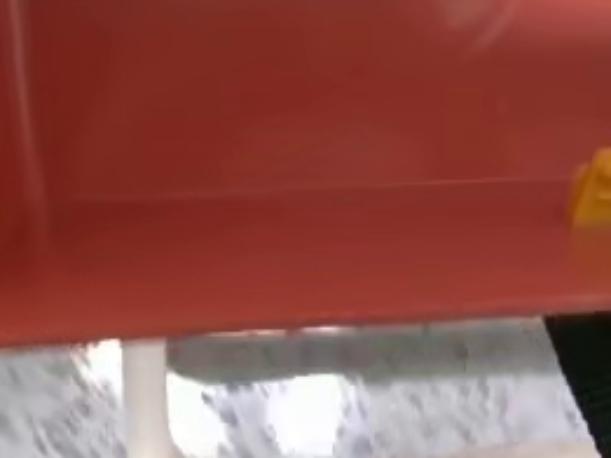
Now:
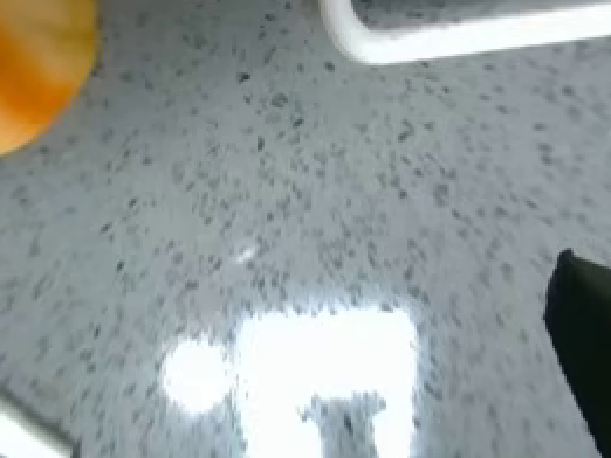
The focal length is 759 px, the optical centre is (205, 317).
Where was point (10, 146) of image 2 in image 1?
out of view
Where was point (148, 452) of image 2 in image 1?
out of view
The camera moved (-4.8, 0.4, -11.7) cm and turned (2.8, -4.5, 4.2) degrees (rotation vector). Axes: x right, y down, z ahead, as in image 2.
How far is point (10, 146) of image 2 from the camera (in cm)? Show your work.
In image 1: out of view, so can't triangulate
Depth by eye ≈ 22.8 cm
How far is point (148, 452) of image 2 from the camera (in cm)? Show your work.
In image 1: out of view, so can't triangulate
Depth by eye ≈ 28.9 cm
